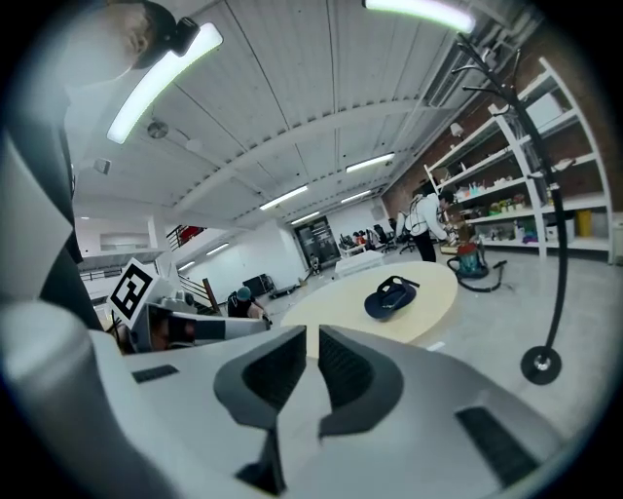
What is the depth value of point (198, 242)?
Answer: 4.26 metres.
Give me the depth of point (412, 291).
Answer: 0.52 metres.
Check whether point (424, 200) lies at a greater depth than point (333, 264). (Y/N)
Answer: N.
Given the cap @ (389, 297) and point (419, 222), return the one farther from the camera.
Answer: Point (419, 222).
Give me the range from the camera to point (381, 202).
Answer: 5.08 metres.
